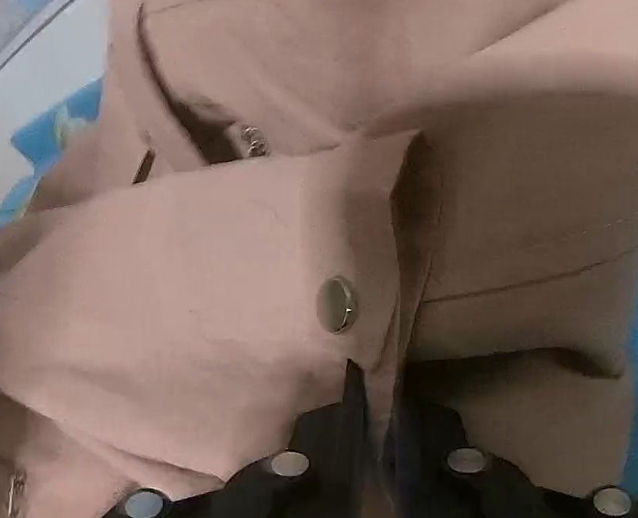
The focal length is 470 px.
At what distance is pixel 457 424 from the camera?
3.35 inches

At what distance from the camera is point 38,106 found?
0.49m

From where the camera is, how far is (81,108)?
0.45m

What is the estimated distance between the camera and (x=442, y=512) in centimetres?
6.5

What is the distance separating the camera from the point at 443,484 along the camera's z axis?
7.0 centimetres

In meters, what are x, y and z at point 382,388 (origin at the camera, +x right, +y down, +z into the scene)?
(0.013, 0.028, 0.099)

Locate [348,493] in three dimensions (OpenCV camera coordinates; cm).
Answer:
(0.4, 3.8, 7.1)

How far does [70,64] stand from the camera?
416 mm

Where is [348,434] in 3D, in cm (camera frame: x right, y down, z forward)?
(0.5, 3.3, 8.5)

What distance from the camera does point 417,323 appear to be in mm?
99

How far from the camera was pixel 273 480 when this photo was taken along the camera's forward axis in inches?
2.82

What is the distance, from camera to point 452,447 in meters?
0.08

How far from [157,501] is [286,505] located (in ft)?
0.07
